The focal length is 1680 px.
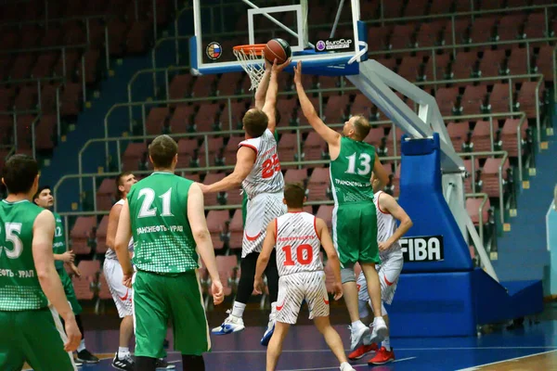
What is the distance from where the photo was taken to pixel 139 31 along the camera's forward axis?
32.6 metres

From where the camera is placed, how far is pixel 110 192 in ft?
89.9

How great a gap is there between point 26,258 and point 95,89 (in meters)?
23.0

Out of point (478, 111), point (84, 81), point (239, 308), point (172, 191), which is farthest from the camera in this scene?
point (84, 81)

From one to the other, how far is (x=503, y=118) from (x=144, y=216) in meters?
16.4

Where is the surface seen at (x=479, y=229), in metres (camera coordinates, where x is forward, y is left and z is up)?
(23.25, -2.79, -0.61)

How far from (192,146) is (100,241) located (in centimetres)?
242

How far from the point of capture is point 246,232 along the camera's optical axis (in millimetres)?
14384

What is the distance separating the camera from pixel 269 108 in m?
14.3

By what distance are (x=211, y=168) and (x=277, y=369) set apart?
11.0 metres

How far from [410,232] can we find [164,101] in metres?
11.0

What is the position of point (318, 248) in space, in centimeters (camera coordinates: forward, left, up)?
(1321, -32, -49)

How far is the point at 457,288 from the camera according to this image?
61.0 ft

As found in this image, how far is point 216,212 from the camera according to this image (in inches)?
1026

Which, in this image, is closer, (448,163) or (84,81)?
(448,163)

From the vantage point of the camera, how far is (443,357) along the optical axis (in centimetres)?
1579

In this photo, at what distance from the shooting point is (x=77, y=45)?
32.2m

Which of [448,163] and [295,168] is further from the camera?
[295,168]

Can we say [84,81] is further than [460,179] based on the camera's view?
Yes

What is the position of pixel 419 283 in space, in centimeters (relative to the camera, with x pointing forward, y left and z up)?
(1886, -158, -110)

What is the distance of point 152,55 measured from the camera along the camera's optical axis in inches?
1219

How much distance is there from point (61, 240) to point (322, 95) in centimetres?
1161

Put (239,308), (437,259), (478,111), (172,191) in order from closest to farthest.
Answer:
(172,191) → (239,308) → (437,259) → (478,111)
